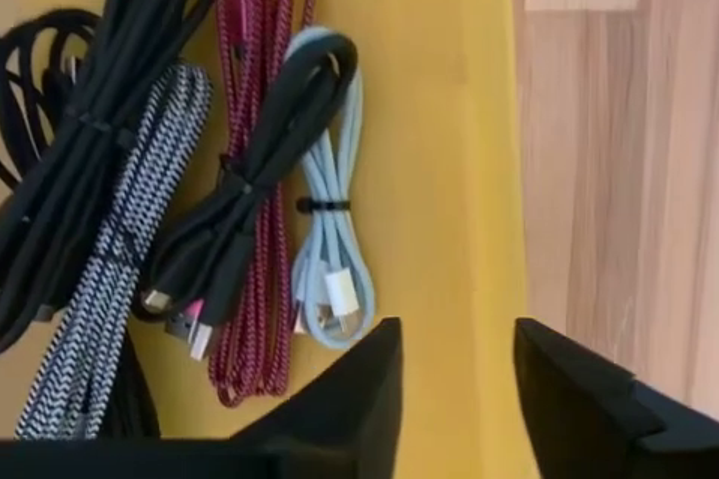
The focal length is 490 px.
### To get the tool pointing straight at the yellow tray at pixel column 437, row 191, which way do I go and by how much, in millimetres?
left: 3, up: 12

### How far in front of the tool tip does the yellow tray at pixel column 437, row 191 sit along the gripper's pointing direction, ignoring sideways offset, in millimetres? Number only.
90

